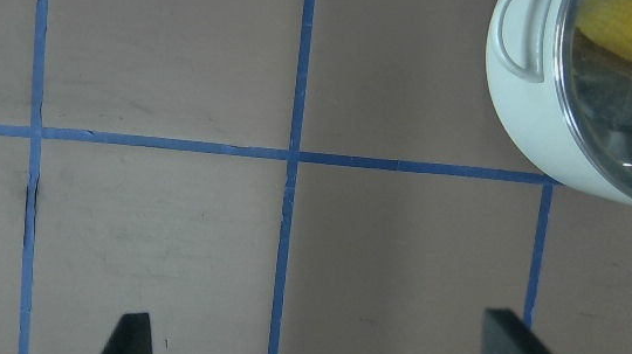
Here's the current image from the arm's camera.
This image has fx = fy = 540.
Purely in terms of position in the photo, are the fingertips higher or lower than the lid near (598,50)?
Lower.

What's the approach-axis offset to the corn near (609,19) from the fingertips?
Around 0.25 m.

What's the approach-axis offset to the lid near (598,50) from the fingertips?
Around 0.30 m.

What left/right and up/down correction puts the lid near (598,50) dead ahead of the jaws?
0.26 m to the right, then 0.09 m up.

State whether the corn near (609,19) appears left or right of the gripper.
Right.

